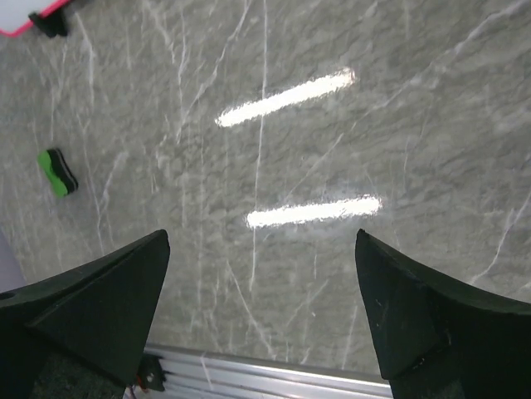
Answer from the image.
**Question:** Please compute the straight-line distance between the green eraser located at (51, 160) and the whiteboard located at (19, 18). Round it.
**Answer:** Straight line: 19 cm.

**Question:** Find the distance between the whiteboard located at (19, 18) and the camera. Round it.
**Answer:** Its depth is about 40 cm.

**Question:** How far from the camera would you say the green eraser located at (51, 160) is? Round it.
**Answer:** Around 49 cm.

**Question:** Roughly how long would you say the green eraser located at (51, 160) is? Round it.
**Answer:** It's about 7 cm long.

